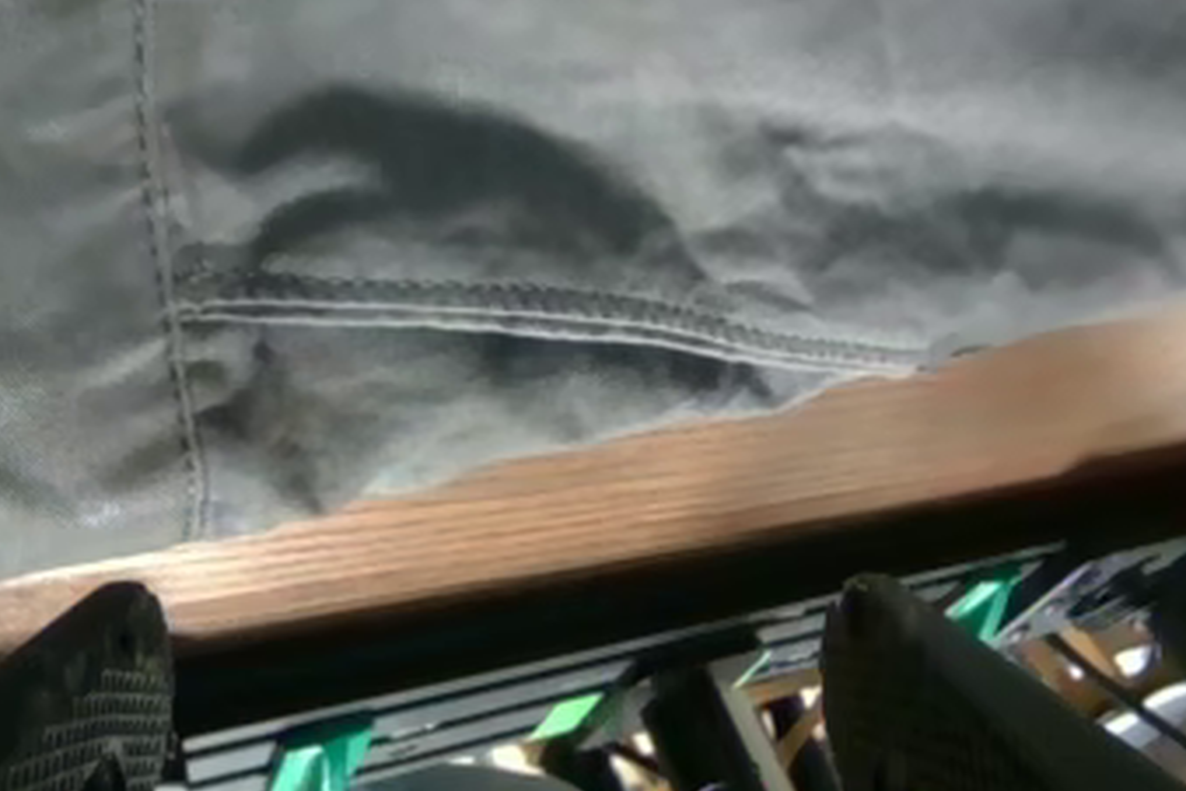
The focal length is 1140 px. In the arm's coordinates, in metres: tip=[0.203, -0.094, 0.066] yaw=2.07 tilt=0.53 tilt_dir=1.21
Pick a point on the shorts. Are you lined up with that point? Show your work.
Shorts: pixel (701, 22)
Going straight down, the gripper lands at: (295, 138)
Offset right in the picture ≈ 0.058 m
Offset up in the picture ≈ -0.004 m
Picture right, in the arm's axes = (cos(yaw), sin(yaw)) = (cos(2.07), sin(2.07)) = (-0.479, 0.878)
Picture up, in the arm's axes = (-sin(yaw), cos(yaw)) = (-0.878, -0.479)
Move = offset right × picture right + offset up × picture up = 0.058 × (-0.479, 0.878) + (-0.004) × (-0.878, -0.479) = (-0.024, 0.053) m
Target = tip + move = (0.203, -0.094) + (-0.024, 0.053) = (0.179, -0.041) m
Distance to move = √((-0.024)² + 0.053²) = 0.058 m
Lined up (within 0.02 m)? 0.058 ≥ 0.02, so no
